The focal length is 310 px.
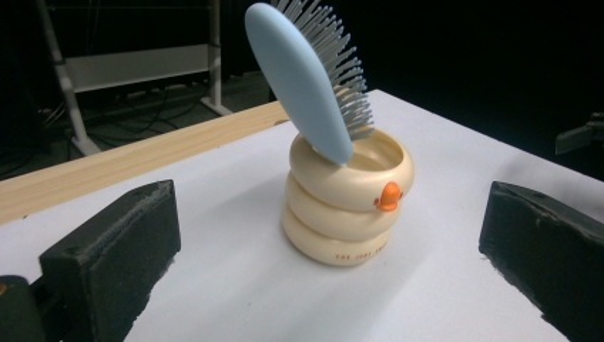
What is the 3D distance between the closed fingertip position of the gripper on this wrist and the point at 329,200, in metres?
0.114

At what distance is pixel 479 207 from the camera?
1.212 ft

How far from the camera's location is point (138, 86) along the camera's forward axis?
1.833 metres

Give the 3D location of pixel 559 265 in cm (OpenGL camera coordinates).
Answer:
(5.6, -2.1, -6.6)

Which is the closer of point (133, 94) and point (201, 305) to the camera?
point (201, 305)

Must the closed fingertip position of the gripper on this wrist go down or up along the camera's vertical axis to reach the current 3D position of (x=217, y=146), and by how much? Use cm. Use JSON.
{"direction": "up", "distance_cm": 4.0}

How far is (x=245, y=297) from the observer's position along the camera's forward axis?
0.766 feet

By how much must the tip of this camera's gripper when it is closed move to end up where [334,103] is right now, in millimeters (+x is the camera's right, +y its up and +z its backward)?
(7, 42, -53)

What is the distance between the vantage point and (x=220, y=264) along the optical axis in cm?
25.4

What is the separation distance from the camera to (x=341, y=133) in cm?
18.5

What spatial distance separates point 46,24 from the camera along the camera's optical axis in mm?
1111

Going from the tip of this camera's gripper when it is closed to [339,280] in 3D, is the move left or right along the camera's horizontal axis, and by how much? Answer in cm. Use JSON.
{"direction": "right", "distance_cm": 2.2}

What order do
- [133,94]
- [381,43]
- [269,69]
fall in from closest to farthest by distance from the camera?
[269,69], [381,43], [133,94]

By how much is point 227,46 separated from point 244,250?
1.991 meters

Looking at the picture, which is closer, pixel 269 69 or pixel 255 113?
pixel 269 69

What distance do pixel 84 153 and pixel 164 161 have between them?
1228 mm

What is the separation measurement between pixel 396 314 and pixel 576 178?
41.3 cm

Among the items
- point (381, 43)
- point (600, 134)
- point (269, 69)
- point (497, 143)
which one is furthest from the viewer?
point (381, 43)

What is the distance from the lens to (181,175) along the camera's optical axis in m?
0.339

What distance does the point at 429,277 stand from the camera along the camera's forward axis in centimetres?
27.4

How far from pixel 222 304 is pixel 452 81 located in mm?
1039

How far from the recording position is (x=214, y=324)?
8.41 inches

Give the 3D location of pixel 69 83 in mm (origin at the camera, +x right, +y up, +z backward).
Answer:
(-944, 354, -1246)

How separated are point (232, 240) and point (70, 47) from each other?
1471 mm

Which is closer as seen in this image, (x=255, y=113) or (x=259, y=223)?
(x=259, y=223)

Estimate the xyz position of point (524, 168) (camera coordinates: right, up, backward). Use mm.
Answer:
(340, 2, -463)

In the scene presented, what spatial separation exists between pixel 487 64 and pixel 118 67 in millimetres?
1480
